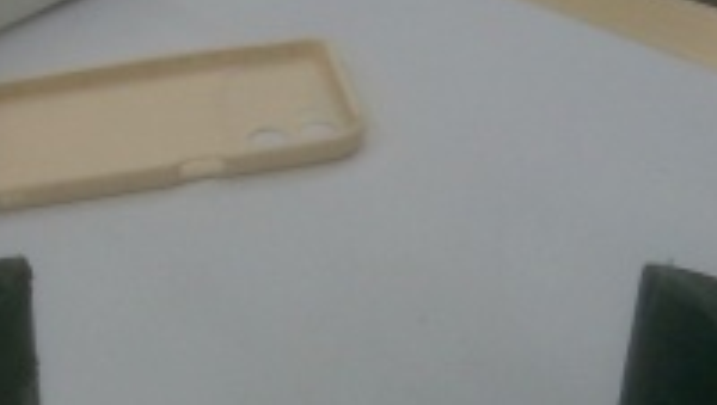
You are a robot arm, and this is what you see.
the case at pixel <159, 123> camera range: 0.337 m.
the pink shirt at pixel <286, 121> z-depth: No pink shirt in view.
